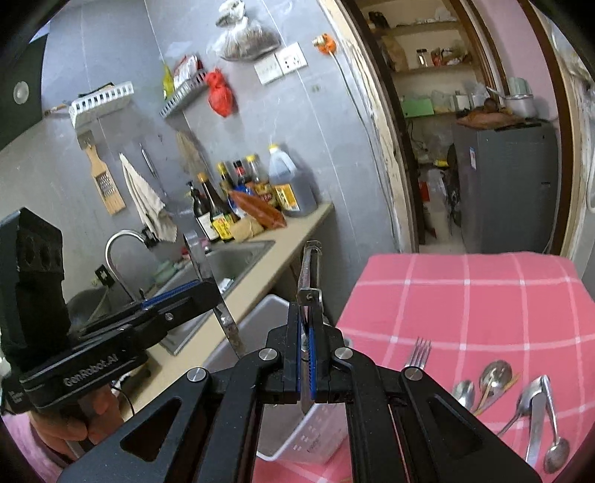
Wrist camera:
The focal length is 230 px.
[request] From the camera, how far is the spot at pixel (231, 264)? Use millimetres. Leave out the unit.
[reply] 786
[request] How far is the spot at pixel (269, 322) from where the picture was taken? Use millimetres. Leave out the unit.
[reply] 192
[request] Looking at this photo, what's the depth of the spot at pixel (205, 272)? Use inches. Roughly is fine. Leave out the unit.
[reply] 6
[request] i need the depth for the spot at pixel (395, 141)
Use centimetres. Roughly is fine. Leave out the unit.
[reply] 59
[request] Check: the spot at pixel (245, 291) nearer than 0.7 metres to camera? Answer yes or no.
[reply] Yes
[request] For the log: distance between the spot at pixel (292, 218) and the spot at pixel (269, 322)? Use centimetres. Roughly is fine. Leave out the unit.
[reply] 61
